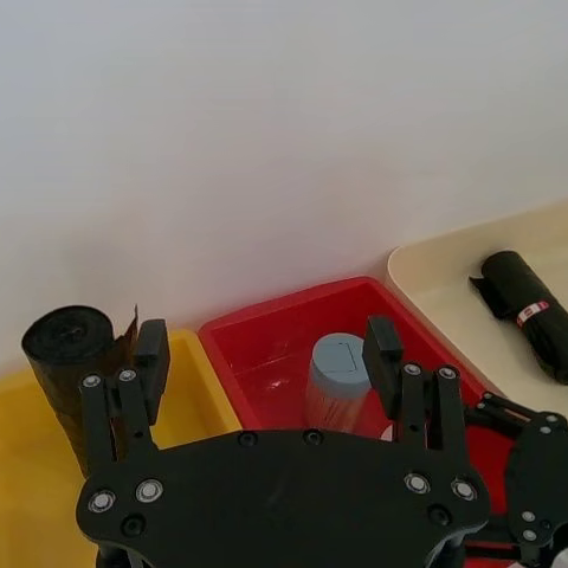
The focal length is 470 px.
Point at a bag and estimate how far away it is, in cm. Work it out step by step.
Pixel: (541, 316)
Edges: (523, 334), (559, 303)
Span in the image = √((559 − 523)² + (334 − 303)²) = 48 px
True span ≈ 4.9 cm
Depth = focal length × true span ÷ span in the image = 470 × 4.9 ÷ 48 = 48.0 cm
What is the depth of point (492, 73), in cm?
42.0
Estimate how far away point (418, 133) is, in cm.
42.3
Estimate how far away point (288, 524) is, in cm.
9.3
